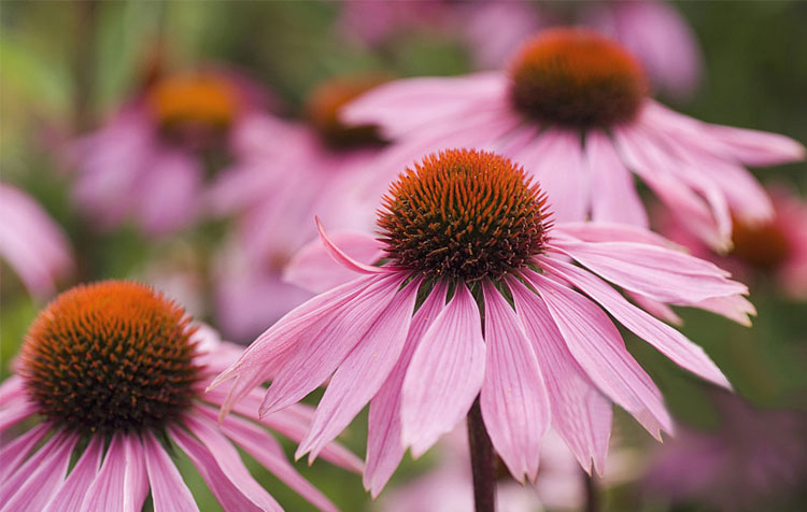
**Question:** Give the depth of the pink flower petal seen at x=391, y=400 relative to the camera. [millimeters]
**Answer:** 239 mm

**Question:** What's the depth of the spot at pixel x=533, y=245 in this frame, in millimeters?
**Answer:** 267 mm

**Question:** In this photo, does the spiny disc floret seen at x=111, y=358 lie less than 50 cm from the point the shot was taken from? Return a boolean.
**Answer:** true

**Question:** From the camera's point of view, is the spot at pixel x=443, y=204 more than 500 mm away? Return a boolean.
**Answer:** false

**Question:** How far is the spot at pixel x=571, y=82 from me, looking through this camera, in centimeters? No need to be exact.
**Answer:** 35 cm

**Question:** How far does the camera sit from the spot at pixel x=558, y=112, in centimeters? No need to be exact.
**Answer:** 35 cm

